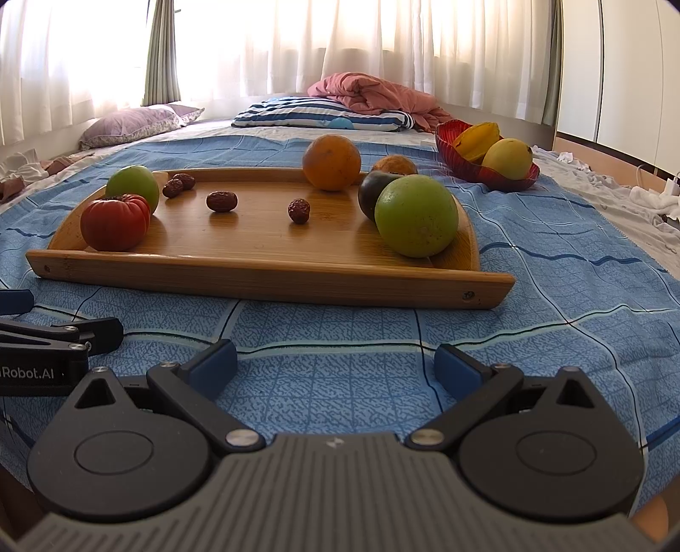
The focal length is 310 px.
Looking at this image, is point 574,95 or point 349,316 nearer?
point 349,316

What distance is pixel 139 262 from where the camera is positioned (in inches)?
6.77

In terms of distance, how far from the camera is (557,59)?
116.0cm

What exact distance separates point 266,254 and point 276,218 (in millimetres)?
67

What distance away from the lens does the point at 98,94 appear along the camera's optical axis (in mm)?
1015

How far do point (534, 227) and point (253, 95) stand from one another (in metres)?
1.663

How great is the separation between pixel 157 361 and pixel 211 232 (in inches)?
5.56

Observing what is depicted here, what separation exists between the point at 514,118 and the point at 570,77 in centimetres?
46.4

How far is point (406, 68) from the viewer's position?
1431mm

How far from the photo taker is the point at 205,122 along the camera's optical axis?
143.5cm

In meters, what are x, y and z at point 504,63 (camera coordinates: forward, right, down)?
(1.304, 0.939, -1.153)

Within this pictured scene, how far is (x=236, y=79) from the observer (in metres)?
1.481

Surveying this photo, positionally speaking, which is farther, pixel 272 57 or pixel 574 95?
pixel 272 57

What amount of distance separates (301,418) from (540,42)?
83.39 inches

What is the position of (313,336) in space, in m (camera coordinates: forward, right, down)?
(0.162, -0.012, 0.034)

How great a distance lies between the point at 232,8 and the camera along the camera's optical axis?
1.238 meters

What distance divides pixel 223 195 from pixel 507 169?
0.437 metres

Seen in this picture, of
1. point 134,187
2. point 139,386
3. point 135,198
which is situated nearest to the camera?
point 139,386

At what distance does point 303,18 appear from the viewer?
1.288 m

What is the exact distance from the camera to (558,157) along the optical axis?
1.117 meters

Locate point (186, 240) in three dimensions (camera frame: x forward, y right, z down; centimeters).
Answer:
(23.9, -12.2, -2.4)

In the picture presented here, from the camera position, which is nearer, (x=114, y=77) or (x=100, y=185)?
(x=100, y=185)

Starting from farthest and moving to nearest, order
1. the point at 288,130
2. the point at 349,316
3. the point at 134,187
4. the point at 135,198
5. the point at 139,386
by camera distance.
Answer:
1. the point at 288,130
2. the point at 134,187
3. the point at 135,198
4. the point at 349,316
5. the point at 139,386
